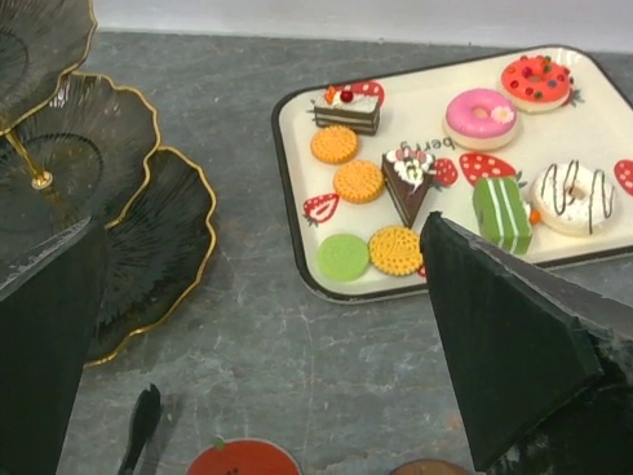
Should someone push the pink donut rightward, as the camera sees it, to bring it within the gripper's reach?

No.

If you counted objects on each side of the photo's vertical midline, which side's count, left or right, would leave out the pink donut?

Left.

